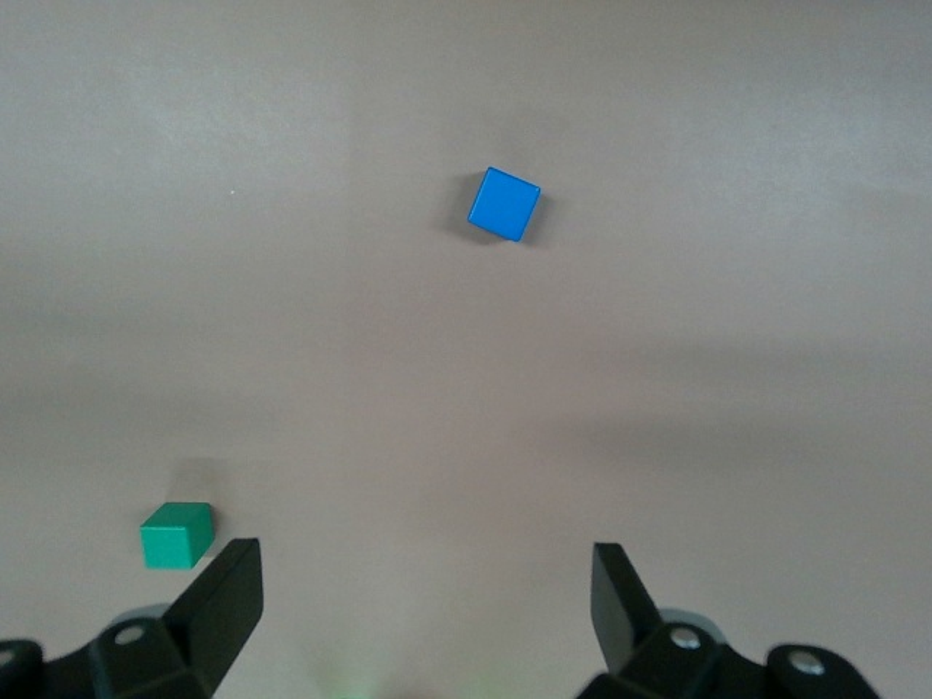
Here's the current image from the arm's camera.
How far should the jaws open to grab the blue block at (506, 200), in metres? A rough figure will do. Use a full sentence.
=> The estimated width of the blue block at (506, 200) is 0.05 metres.
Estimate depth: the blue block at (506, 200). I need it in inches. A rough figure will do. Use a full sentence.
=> Along the camera's viewing axis, the blue block at (506, 200) is 19 inches out.
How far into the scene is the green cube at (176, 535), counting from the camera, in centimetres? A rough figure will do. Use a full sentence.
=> The green cube at (176, 535) lies at roughly 56 centimetres from the camera.
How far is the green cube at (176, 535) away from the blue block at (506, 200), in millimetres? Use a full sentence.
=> The 3D distance between the green cube at (176, 535) and the blue block at (506, 200) comes to 461 millimetres.
